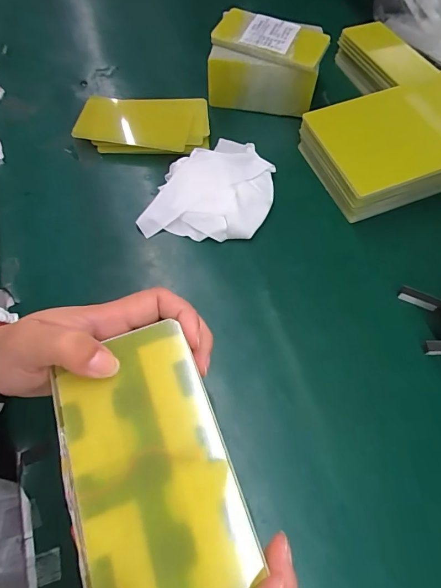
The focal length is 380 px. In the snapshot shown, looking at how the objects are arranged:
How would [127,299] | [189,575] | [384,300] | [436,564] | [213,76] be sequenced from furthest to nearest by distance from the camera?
1. [213,76]
2. [384,300]
3. [436,564]
4. [127,299]
5. [189,575]

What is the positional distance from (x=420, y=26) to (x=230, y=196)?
450 millimetres

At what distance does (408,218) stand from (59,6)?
0.633m

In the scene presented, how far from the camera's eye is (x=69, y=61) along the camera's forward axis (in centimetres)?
53.5

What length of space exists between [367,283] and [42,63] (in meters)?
0.535

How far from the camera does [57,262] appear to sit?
403mm

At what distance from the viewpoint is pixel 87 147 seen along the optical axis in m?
0.459

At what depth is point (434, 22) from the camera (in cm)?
52.8

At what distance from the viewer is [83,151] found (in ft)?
1.507

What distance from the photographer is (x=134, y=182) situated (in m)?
0.447

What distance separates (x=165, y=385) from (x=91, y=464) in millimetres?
48

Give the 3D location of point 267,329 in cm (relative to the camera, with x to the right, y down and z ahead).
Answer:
(4.7, 3.3, 37.3)

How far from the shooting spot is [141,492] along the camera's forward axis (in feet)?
0.609

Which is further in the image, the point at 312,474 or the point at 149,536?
the point at 312,474

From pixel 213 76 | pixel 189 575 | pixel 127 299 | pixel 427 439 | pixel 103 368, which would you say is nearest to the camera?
pixel 189 575

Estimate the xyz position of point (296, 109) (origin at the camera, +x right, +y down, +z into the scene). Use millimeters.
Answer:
(101, -247, 481)

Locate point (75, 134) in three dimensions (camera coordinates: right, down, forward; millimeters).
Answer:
(-172, -193, 449)

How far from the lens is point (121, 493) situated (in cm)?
18.5

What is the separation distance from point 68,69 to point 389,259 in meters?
0.508

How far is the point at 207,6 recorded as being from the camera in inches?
34.36

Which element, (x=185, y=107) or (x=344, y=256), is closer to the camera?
(x=344, y=256)

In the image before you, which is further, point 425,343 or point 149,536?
point 425,343

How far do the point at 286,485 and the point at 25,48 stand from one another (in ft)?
2.139
